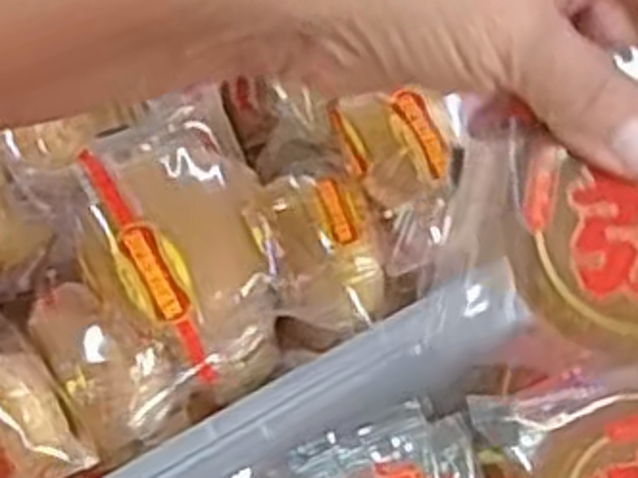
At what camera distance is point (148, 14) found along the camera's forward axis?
290 mm

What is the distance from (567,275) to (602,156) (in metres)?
0.032

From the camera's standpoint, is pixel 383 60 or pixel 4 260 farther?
pixel 4 260

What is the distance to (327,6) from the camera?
276 millimetres

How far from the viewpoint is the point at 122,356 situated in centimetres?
40.6

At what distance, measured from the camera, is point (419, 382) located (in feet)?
1.336

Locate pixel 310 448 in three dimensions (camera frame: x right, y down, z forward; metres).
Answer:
(-0.003, 0.071, 0.405)

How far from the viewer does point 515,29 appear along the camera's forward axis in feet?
0.903

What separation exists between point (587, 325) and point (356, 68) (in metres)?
0.087

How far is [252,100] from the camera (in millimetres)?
458

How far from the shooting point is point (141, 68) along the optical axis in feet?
1.008

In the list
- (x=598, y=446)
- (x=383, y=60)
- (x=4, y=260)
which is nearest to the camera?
(x=383, y=60)

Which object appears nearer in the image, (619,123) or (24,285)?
(619,123)

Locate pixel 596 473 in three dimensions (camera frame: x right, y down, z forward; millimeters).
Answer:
(88, 75, 389)

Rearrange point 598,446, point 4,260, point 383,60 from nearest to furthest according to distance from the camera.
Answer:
point 383,60 < point 598,446 < point 4,260

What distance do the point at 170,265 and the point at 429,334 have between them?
0.091 metres

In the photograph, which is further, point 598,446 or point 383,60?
point 598,446

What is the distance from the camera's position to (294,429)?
1.320ft

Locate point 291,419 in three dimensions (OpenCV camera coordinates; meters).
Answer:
(-0.009, 0.060, 0.401)

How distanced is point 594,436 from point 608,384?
22 mm

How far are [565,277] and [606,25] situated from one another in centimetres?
6.4

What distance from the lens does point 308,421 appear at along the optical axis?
1.323ft

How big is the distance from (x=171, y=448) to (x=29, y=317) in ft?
0.264
